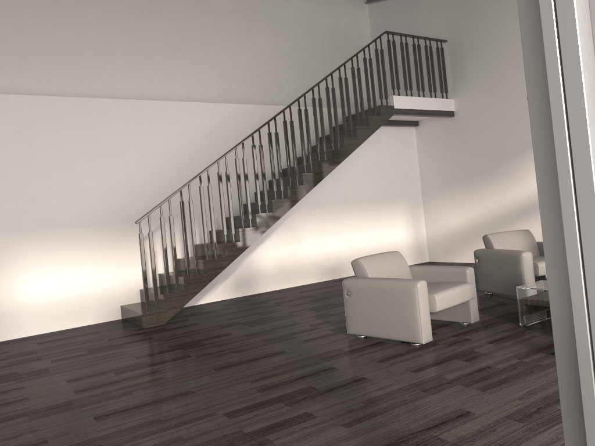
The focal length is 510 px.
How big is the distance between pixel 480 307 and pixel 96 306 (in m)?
4.78

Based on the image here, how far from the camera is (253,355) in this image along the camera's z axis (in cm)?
444

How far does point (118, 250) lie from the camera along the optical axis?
22.9 ft

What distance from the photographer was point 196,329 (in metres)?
5.76

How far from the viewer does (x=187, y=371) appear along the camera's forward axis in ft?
13.5

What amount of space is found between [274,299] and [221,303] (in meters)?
0.79

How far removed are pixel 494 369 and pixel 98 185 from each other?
5.43 m

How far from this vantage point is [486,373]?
135 inches

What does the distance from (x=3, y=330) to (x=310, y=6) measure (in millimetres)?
7818

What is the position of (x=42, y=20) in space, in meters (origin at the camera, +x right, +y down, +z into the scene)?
(-3.76, -2.70, 7.58)

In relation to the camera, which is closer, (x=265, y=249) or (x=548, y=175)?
(x=548, y=175)

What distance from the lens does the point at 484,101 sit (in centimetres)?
886

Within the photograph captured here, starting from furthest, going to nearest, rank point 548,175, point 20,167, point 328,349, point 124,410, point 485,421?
1. point 20,167
2. point 328,349
3. point 124,410
4. point 485,421
5. point 548,175

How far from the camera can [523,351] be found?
3815 millimetres

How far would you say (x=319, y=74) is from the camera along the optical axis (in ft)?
33.8

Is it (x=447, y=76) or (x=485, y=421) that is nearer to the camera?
(x=485, y=421)

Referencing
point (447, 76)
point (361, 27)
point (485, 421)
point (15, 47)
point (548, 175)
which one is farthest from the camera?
point (361, 27)

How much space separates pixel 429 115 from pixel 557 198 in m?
8.25

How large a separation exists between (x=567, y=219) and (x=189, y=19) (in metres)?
8.76

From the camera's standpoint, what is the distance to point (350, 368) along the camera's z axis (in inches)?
150

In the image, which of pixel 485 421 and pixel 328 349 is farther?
pixel 328 349

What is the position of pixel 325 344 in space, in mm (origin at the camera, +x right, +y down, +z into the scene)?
(245, 1255, 4562)

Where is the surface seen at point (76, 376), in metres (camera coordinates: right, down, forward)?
(-1.85, 1.45, 4.30)
